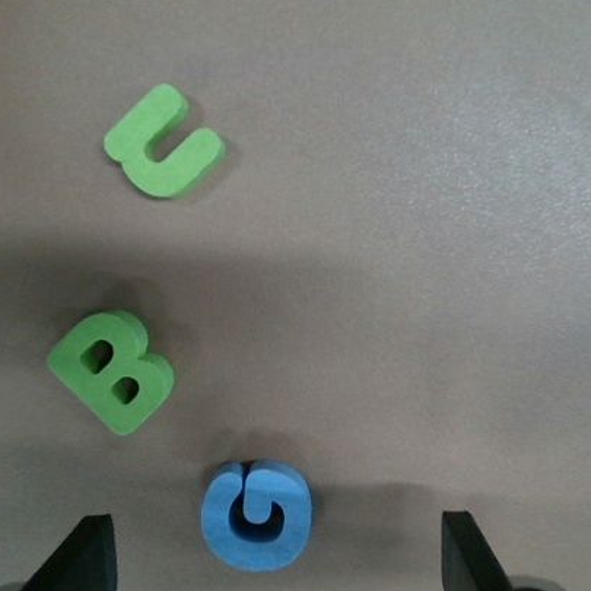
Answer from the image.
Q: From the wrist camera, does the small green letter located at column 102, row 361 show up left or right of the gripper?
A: left
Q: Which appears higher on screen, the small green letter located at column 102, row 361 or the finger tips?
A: the small green letter located at column 102, row 361
